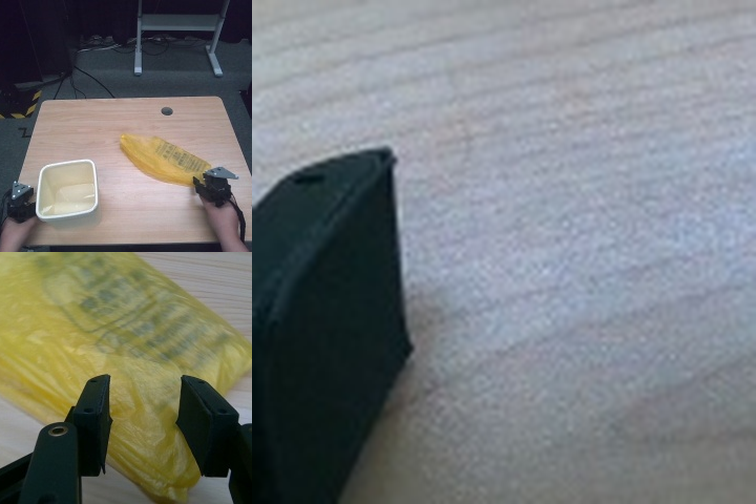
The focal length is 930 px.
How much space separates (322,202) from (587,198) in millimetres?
42

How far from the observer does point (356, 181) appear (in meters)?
0.086

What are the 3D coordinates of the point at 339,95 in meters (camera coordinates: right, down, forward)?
(-0.021, -0.021, 0.123)

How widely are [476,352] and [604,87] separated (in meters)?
0.040

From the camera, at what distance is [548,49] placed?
125 mm

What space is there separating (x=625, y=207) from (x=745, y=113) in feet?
0.071

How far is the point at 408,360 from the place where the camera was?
10.8cm

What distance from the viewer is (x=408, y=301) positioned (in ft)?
0.365

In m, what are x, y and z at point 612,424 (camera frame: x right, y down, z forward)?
(0.012, 0.019, 0.103)

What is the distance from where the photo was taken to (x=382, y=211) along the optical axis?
0.289ft

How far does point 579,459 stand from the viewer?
0.101 meters

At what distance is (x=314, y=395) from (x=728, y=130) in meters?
0.067

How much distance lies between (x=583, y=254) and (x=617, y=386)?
0.017 metres

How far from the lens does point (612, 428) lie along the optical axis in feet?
0.337

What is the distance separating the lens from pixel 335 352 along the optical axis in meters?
0.078

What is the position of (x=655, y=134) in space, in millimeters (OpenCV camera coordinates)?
(20, -15, 118)

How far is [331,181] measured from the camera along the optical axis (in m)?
0.087
